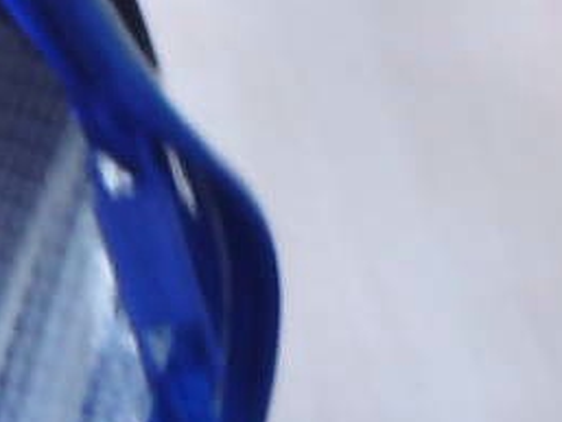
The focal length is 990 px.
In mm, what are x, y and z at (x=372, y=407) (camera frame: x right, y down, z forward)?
(38, 83, 411)

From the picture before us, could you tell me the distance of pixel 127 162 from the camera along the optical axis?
0.104 metres

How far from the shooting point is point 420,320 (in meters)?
0.429

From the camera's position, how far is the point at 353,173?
0.445 meters

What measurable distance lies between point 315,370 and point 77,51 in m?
0.322

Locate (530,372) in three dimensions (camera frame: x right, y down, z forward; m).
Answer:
(0.111, 0.072, 0.432)

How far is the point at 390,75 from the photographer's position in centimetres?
46.5

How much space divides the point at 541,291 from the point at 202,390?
36.5 cm

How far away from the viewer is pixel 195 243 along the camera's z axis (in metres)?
0.106

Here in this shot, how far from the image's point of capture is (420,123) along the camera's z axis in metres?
0.460

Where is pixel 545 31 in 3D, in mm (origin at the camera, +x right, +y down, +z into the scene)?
(130, -88, 492)

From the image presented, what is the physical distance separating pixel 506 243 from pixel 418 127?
6.7 cm

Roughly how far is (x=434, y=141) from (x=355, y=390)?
0.406 ft

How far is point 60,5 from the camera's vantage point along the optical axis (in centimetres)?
10.0

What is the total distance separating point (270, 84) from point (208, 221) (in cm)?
34.7

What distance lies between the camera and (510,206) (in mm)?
457

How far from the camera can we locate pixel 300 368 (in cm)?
41.0

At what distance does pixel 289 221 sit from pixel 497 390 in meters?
0.117
